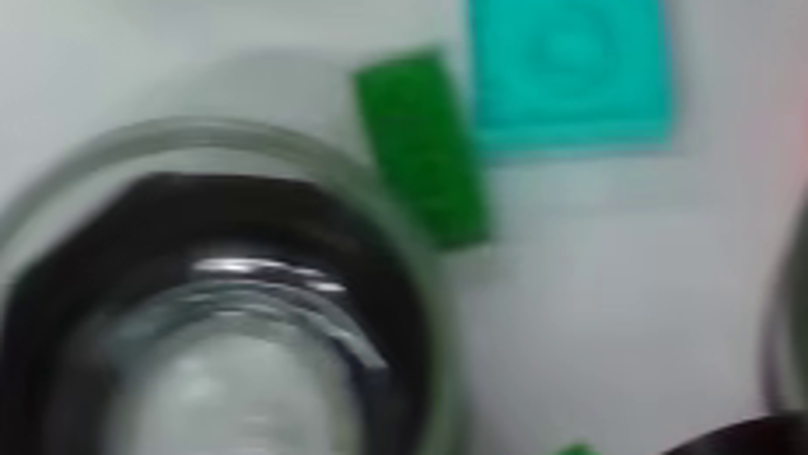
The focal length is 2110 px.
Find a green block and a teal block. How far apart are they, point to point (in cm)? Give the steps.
Green block: at (407, 99), depth ≈ 36.2 cm
Teal block: at (568, 22), depth ≈ 36.2 cm
Gap in the image plane ≈ 3.0 cm
Depth gap = 36.2 - 36.2 = 0.0 cm
Straight-line distance = √(gap in the image plane² + depth gap²) = √(3.0² + 0.0²) = 3.0 cm
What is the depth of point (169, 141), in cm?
33.1
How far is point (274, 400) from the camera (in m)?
0.349
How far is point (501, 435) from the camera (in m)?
0.341
